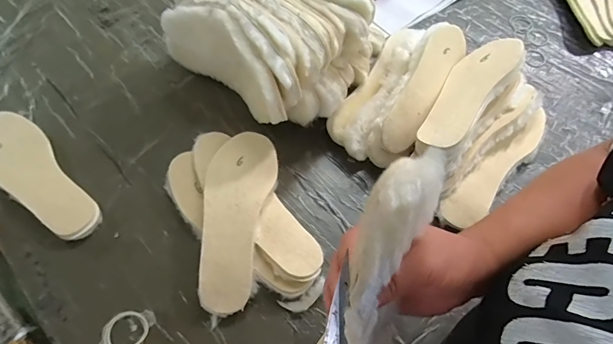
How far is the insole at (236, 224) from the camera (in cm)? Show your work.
Edges: (252, 132), (211, 313)
Real size ≈ 26.4 cm
Apparent size = √((252 - 211)² + (313 - 132)²) = 186 px
Focal length ≈ 390 px
Depth = focal length · real size / apparent size = 390 · 26.4 / 186 = 55.4 cm
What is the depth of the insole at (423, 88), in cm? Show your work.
Edges: (457, 26), (390, 151)
Real size ≈ 22.8 cm
Apparent size = √((457 - 390)² + (151 - 26)²) = 142 px
Depth = focal length · real size / apparent size = 390 · 22.8 / 142 = 62.6 cm
